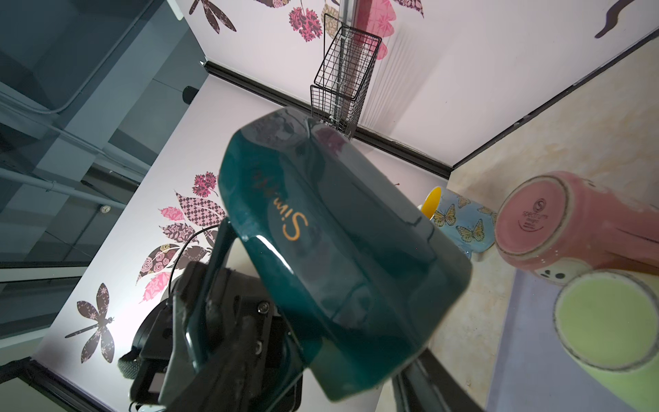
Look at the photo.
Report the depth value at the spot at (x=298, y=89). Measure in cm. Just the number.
78.2
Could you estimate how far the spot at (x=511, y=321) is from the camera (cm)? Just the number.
31.7
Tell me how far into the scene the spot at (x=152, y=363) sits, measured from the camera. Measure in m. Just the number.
0.149
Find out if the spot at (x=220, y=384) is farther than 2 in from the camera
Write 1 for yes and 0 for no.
1
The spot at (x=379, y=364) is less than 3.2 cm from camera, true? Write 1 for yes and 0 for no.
0
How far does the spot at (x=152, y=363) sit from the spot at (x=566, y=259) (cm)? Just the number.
30.5
